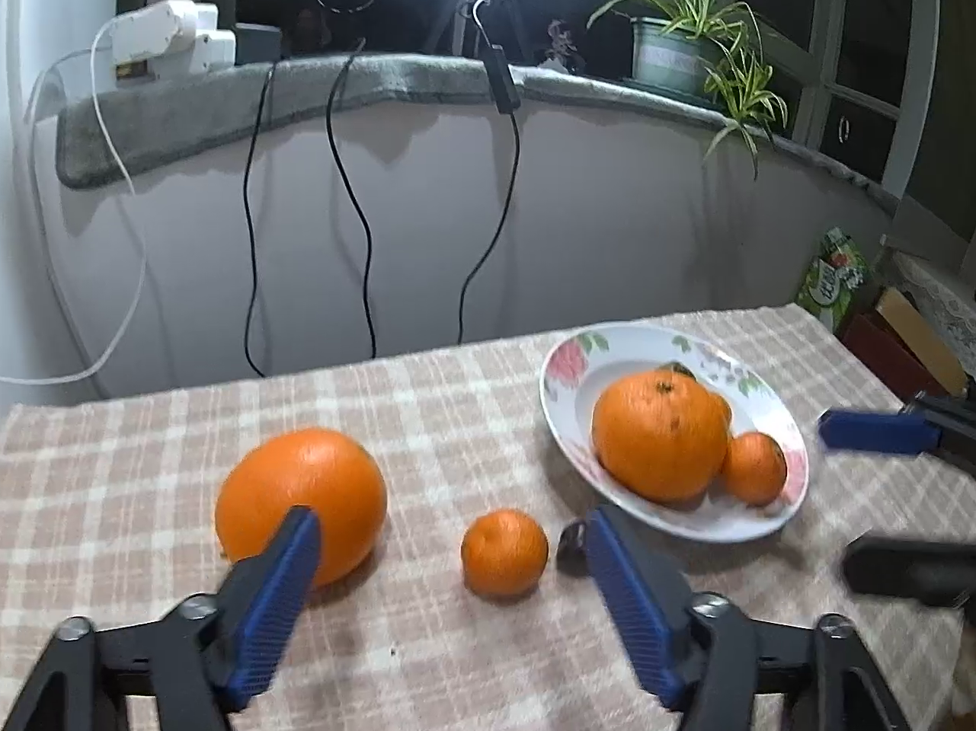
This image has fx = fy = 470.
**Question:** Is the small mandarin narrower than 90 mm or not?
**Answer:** yes

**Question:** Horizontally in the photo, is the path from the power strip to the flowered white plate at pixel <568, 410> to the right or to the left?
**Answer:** right

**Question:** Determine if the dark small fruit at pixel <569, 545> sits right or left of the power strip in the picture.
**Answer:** right

